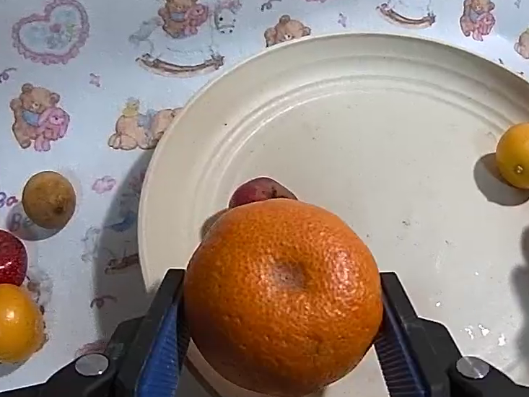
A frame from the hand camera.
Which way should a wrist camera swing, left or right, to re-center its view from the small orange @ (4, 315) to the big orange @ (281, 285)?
Right
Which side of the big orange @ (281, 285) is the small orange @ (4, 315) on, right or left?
Left
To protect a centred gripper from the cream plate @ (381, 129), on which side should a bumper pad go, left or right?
Right
